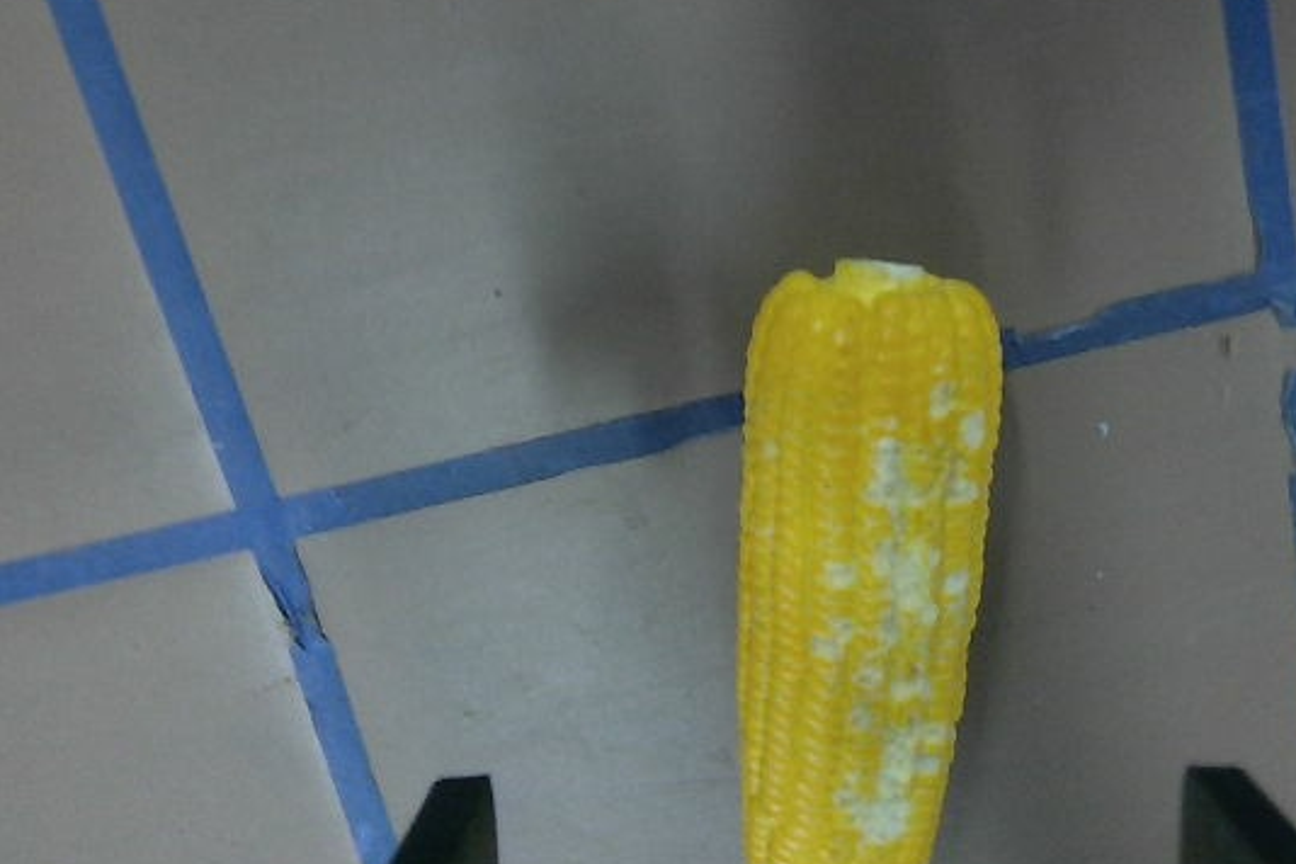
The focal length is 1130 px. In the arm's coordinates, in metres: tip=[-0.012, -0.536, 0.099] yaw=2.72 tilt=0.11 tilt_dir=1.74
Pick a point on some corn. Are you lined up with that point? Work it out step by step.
Corn: pixel (872, 365)
Spot straight below the gripper: (787, 620)
Gap right in the image ≈ 0.016 m
Gap up in the image ≈ 0.051 m
Image right, in the arm's axes = (cos(yaw), sin(yaw)) = (cos(2.72), sin(2.72)) = (-0.912, 0.409)
Image up, in the arm's axes = (-sin(yaw), cos(yaw)) = (-0.409, -0.912)
Move = gap right * image right + gap up * image up = 0.016 * (-0.912, 0.409) + 0.051 * (-0.409, -0.912) = (-0.035, -0.040) m
Goal = tip + move = (-0.012, -0.536) + (-0.035, -0.040) = (-0.047, -0.576) m
Distance to move = sqrt((-0.035)^2 + (-0.040)^2) = 0.053 m
Lined up (within 0.02 m)? 0.053 >= 0.02, so no
